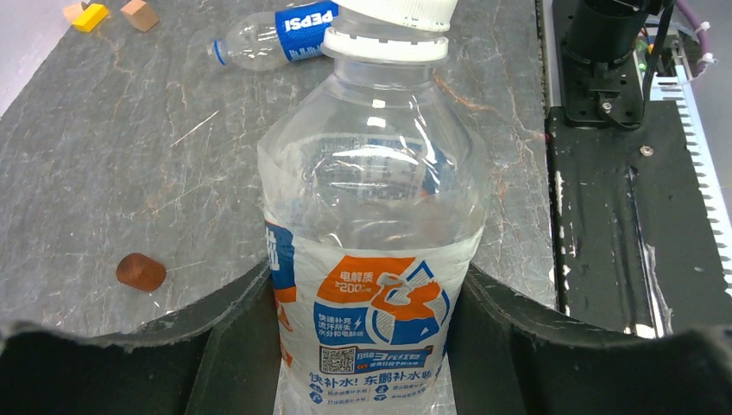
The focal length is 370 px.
In the real scene, the surface at <211, 267> and the surface at <354, 21> are separated by 12.7 inches, point to point.
The surface at <354, 21> sits 3.1 inches from the camera.
Seen from the camera, the surface at <394, 58> lies at a depth of 3.2 inches.
In the comparison between the surface at <138, 146> and the surface at <211, 267>, the closer to the camera is the surface at <211, 267>.
